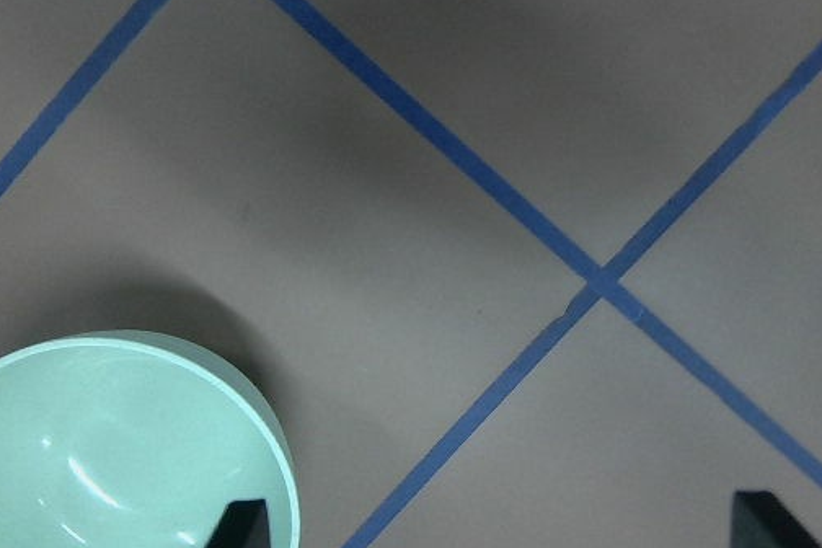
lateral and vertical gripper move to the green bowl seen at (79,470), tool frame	175 mm left, 66 mm down
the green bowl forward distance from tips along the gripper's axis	173 mm
